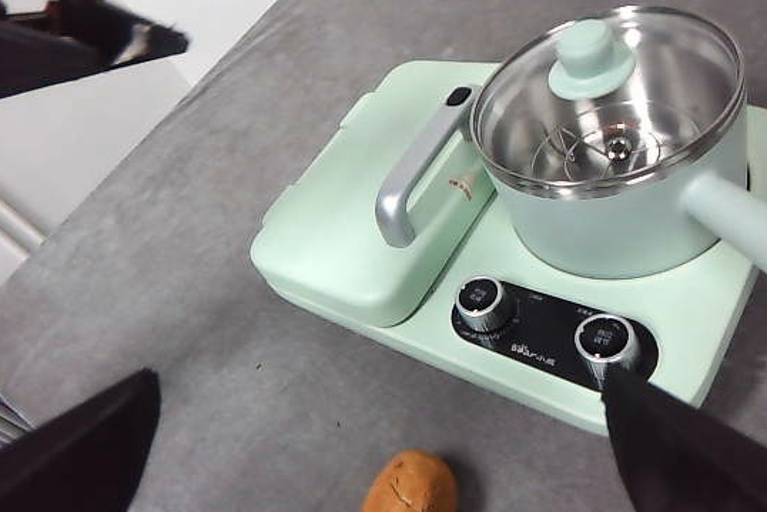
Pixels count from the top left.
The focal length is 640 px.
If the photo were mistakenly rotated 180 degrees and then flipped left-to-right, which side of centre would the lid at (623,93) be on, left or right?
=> right
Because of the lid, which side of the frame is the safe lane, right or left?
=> left
